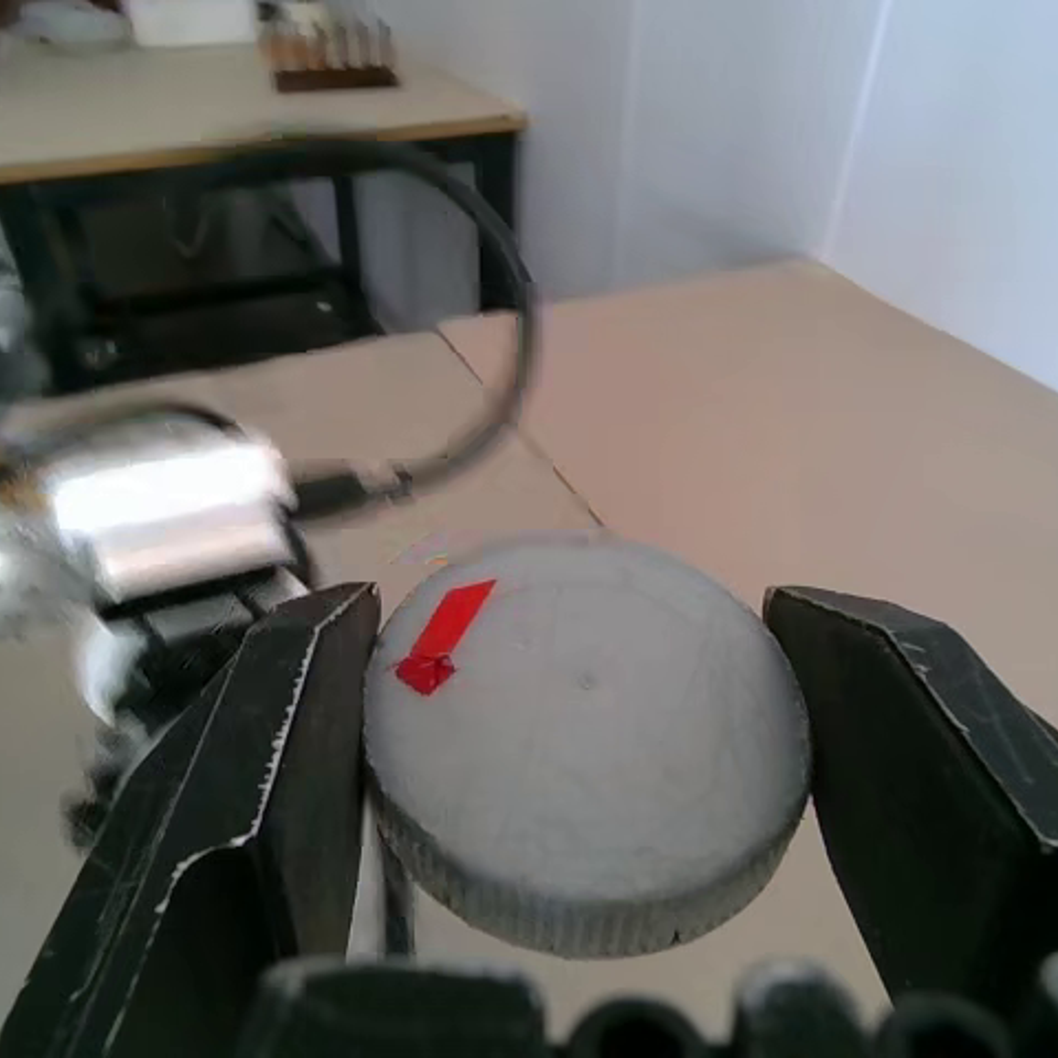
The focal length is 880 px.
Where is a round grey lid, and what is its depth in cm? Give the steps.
Location: (589, 772)
Endpoints: (366, 745), (807, 745)
Span in pixels = 807 - 366 = 441 px
Actual span: about 4.2 cm
Distance from the camera = focal length * actual span / span in pixels = 880 * 4.2 / 441 = 8.4 cm
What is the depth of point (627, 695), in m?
0.087
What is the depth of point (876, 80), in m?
0.809
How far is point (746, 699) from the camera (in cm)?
8.7
